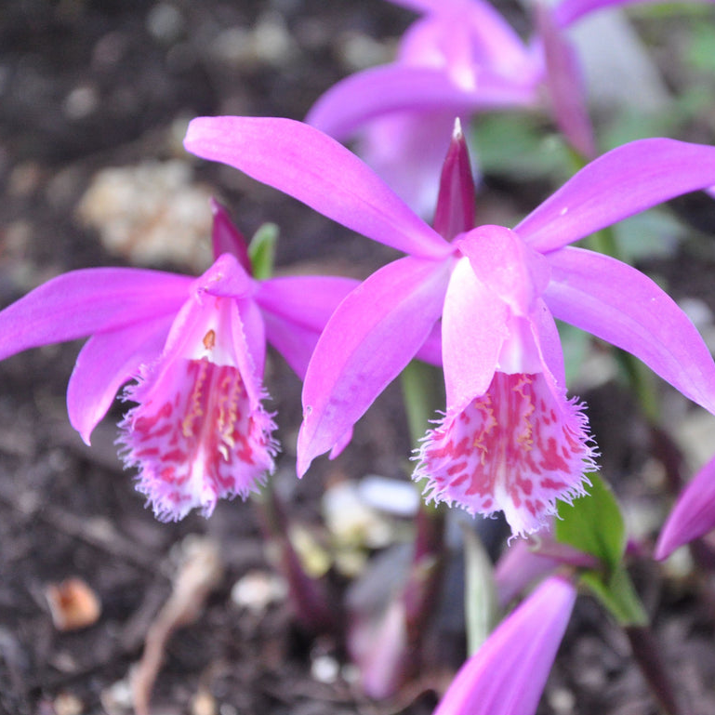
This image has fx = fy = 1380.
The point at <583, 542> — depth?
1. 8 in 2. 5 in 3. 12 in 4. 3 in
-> 1.
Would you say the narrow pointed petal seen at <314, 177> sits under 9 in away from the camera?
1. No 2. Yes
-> 2.
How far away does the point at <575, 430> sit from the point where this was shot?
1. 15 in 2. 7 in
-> 2.
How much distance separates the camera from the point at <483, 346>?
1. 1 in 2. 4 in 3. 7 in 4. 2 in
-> 3.
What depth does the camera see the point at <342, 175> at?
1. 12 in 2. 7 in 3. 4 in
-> 2.
